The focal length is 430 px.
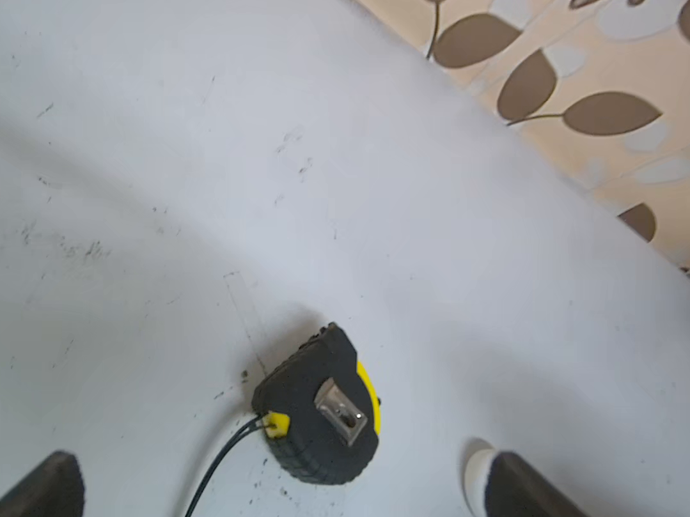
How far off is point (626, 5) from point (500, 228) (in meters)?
0.28

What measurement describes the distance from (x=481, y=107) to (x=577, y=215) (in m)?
0.20

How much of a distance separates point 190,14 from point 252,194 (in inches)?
6.21

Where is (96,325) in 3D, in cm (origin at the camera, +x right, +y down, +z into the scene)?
(-13.0, 3.3, 20.8)

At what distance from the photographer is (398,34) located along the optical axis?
540mm

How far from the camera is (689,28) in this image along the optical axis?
0.54m

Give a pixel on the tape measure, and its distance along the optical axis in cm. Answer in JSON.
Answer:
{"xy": [316, 415], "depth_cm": 23.6}

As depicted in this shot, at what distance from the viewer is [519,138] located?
2.099 feet

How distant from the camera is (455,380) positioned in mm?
368

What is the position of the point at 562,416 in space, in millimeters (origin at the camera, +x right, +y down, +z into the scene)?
(198, 138, 442)

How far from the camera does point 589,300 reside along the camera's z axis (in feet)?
1.89

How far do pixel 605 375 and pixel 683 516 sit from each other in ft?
0.47

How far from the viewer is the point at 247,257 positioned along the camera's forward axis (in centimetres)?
28.1

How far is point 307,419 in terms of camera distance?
0.23 m

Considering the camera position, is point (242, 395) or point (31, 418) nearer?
point (31, 418)

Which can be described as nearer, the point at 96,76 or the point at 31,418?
the point at 31,418

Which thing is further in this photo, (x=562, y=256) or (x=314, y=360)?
(x=562, y=256)

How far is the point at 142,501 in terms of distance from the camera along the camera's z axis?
197mm
